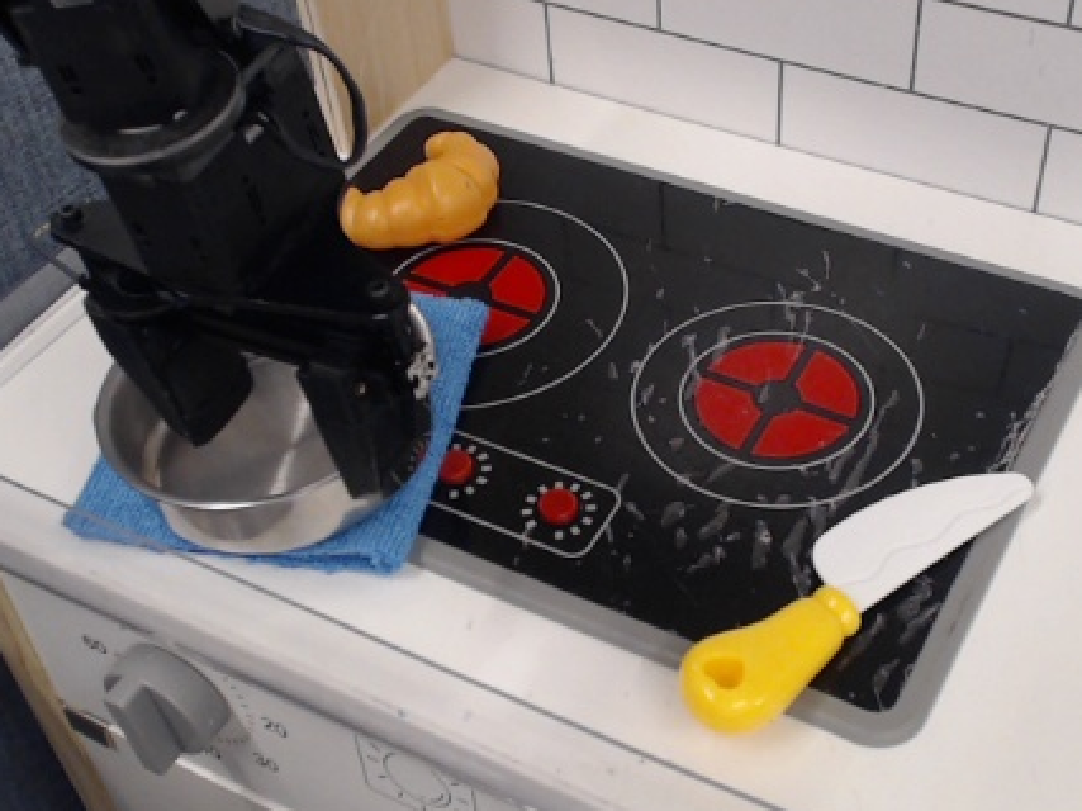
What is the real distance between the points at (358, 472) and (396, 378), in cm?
3.5
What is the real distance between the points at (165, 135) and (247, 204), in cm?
3.1
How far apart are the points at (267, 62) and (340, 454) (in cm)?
9.6
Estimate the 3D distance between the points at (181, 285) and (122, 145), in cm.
4.6
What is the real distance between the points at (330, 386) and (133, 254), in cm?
6.1
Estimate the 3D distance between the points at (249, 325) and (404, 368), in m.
0.045
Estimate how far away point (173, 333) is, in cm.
39.5
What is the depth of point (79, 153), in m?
0.321
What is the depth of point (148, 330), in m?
0.384
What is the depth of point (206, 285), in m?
0.354
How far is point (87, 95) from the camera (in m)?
0.318
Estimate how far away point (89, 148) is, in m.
0.321
